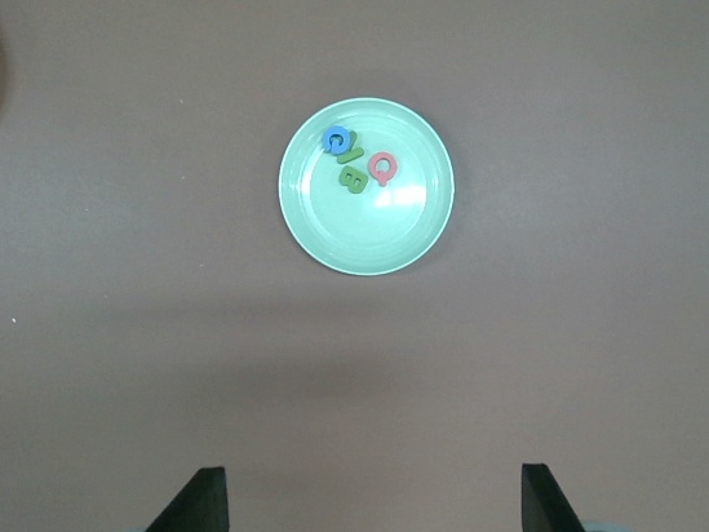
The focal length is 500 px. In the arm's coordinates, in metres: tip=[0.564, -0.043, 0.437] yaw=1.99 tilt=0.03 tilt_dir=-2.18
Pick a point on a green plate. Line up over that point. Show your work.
Green plate: pixel (371, 231)
Spot straight below the gripper: (400, 307)
Error right in the picture ≈ -0.033 m
Error up in the picture ≈ 0.091 m
Picture right, in the arm's axes = (cos(yaw), sin(yaw)) = (cos(1.99), sin(1.99)) = (-0.407, 0.913)
Picture up, in the arm's axes = (-sin(yaw), cos(yaw)) = (-0.913, -0.407)
Move = error right × picture right + error up × picture up = -0.033 × (-0.407, 0.913) + 0.091 × (-0.913, -0.407) = (-0.070, -0.067) m
New position = tip + move = (0.564, -0.043) + (-0.070, -0.067) = (0.494, -0.110) m
Length of the move = √((-0.070)² + (-0.067)²) = 0.097 m
Lined up to begin with (within 0.02 m)? 0.097 ≥ 0.02, so no
